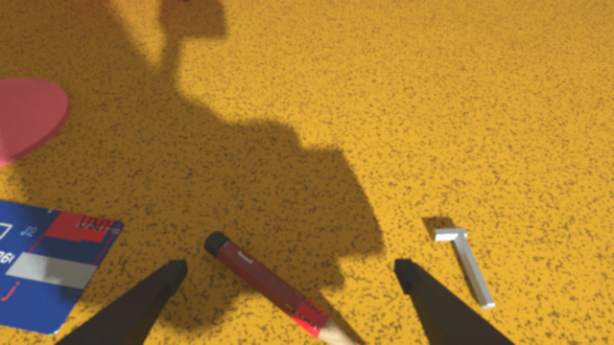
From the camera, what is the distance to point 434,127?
0.219 meters

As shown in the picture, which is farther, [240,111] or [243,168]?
[240,111]

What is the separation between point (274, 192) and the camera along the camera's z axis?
17.8cm

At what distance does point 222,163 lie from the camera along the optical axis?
0.190m

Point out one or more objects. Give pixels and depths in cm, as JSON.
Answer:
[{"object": "hex key", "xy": [467, 263], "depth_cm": 15.0}, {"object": "pencil", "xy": [276, 290], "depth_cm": 13.2}, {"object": "card", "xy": [48, 263], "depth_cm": 14.5}]

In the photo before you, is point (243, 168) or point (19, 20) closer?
point (243, 168)

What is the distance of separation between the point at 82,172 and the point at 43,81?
0.102m

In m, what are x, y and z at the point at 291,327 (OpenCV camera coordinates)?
(-0.007, 0.066, 0.132)

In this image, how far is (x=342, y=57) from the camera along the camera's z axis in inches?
10.86

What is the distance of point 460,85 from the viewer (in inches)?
10.02

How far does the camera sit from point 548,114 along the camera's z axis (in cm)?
23.5

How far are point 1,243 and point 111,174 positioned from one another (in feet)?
0.185

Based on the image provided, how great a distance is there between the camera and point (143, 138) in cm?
20.1

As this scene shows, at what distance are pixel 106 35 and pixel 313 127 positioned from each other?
218mm

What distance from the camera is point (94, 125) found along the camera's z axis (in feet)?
0.679

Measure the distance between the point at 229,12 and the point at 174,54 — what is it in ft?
0.298

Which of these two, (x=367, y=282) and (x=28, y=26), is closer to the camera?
(x=367, y=282)

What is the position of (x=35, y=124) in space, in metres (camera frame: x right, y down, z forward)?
(-0.173, -0.031, 0.199)
